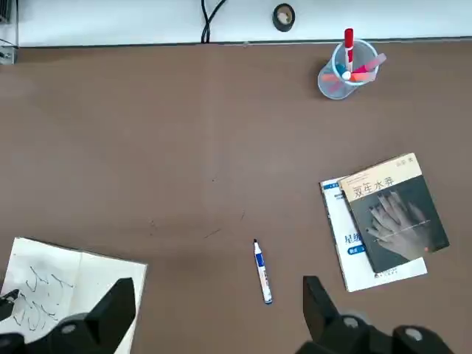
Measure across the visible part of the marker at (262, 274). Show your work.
Actual size ≈ 13.6 cm
Opposite edges: (255, 239), (269, 303)
Size in pixels = √((269 − 255)² + (303 − 239)²) = 66 px
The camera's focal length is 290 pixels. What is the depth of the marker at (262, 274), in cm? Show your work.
Depth = focal length × actual size ÷ size in pixels = 290 × 13.6 ÷ 66 = 59.8 cm
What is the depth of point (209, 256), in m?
0.61
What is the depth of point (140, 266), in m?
0.60
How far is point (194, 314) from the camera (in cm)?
60.2
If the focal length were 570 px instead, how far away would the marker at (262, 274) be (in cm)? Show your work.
Depth = focal length × actual size ÷ size in pixels = 570 × 13.6 ÷ 66 = 117.5 cm
